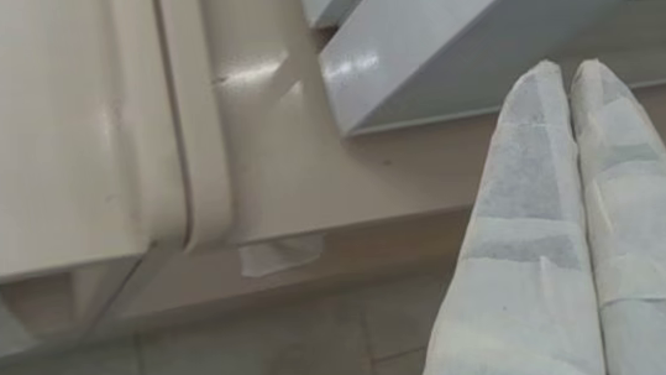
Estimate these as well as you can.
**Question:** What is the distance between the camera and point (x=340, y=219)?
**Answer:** 36.8 centimeters

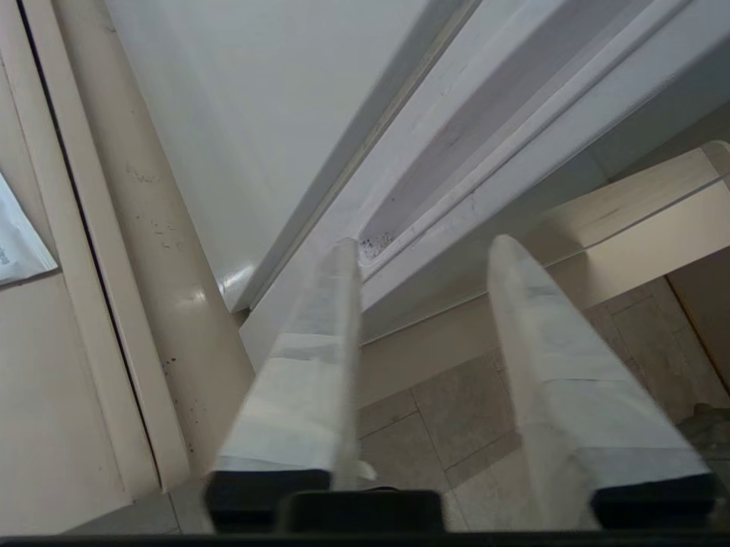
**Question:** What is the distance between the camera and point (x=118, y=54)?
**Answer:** 36.4 centimeters

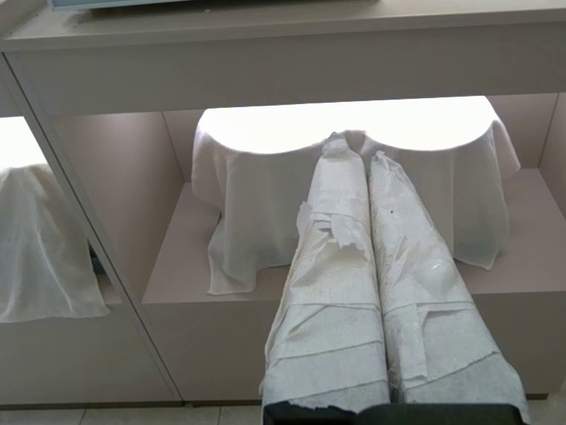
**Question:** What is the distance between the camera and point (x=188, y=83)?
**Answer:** 58.4 centimeters

